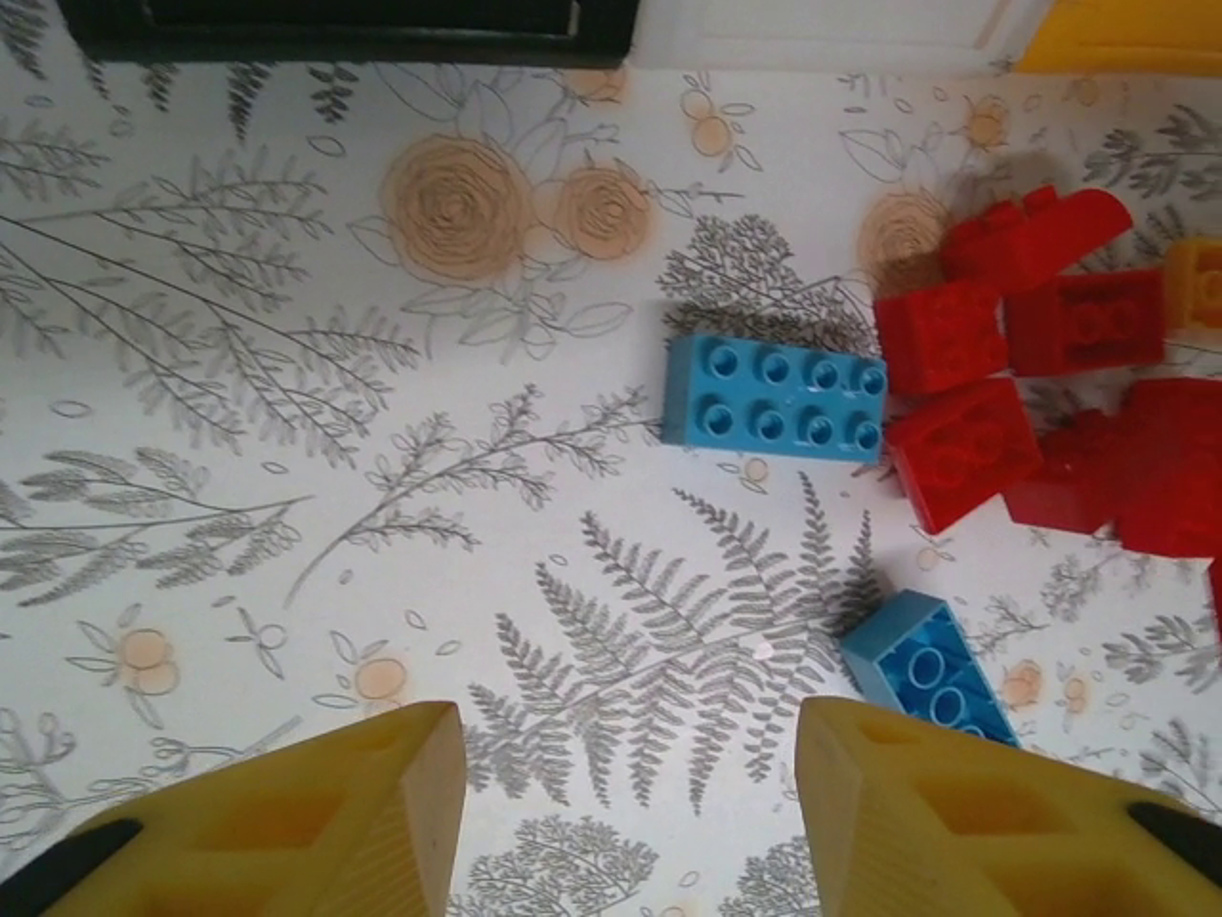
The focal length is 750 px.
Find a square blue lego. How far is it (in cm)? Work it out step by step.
Pixel: (749, 396)
Edge pixels: (667, 387), (880, 408)
Span in the image = √((880 − 667)² + (408 − 387)²) = 214 px
Real span ≈ 6.5 cm
Distance from the camera = focal length × real span / span in the image = 750 × 6.5 / 214 = 22.8 cm
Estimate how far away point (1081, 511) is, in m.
0.234
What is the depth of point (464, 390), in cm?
20.5
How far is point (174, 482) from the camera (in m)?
0.185
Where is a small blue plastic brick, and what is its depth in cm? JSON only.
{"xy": [913, 667], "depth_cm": 23.8}
